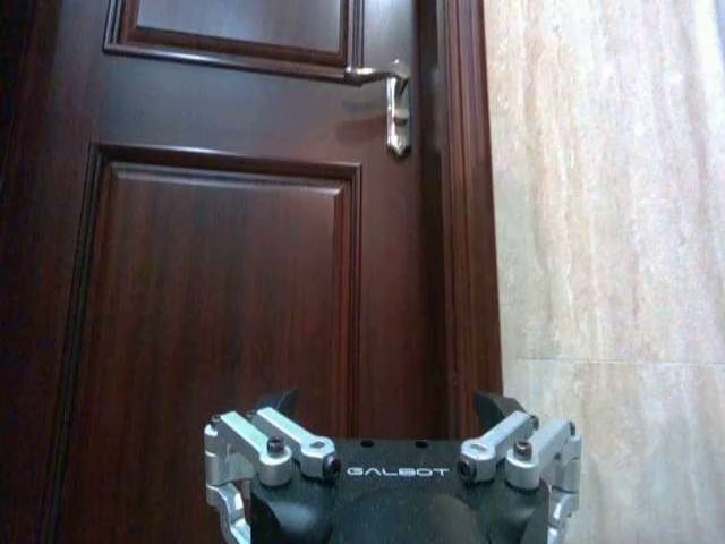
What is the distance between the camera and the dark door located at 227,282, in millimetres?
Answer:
roughly 599mm
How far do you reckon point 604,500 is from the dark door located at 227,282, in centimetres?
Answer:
roughly 62cm
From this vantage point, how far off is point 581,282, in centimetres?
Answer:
roughly 59cm
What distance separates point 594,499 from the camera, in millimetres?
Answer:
roughly 535mm
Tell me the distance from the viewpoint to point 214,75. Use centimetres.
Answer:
roughly 65cm
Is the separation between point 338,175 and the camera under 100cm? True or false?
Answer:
true
